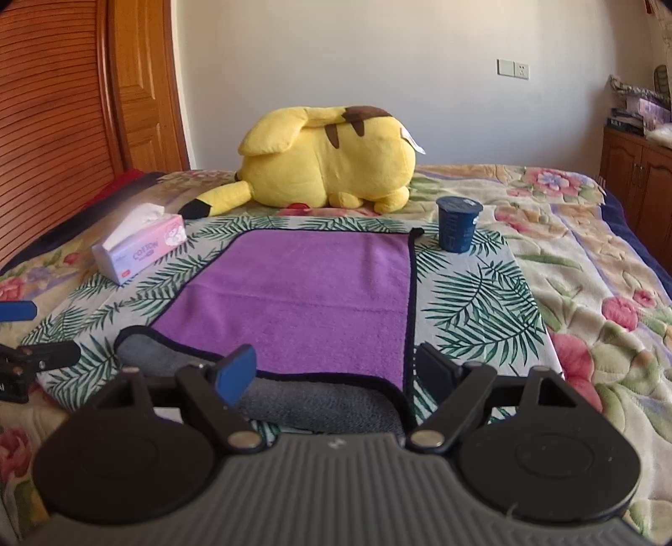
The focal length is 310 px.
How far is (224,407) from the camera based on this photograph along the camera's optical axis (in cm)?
6.7

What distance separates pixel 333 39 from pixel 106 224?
1330mm

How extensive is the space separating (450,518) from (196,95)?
2.059 metres

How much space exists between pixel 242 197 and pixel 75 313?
0.401m

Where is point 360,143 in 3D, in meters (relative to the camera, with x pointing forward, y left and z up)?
(0.563, -0.044, 0.257)

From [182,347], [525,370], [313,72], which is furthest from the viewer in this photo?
[313,72]

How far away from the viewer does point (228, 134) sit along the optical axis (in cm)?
162.7

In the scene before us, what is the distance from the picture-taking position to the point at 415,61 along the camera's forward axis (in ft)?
3.916

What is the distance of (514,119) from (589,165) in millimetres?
505

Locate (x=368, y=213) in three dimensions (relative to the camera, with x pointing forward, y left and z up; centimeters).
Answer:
(61.6, -6.0, 12.7)

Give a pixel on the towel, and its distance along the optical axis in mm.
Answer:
(311, 294), 339 mm

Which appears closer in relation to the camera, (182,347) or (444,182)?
(182,347)

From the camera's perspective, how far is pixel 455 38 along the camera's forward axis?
1.075 meters

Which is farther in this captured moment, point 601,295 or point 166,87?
point 166,87

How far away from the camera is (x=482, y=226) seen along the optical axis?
1.727 ft

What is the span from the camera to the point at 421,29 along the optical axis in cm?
109.3

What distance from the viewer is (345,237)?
45.3 cm

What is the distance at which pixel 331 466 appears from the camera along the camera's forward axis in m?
0.049
